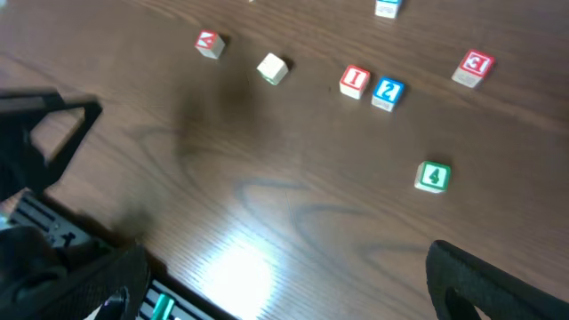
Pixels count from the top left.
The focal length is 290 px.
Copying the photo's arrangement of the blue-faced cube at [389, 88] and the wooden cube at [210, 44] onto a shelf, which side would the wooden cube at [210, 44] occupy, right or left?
left
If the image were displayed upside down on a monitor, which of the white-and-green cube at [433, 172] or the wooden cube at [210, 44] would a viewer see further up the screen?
the white-and-green cube
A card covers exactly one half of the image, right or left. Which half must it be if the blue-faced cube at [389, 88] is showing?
left
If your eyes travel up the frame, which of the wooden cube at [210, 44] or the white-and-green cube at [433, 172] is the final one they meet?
the wooden cube
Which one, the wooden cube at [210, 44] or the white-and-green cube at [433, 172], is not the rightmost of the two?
the wooden cube
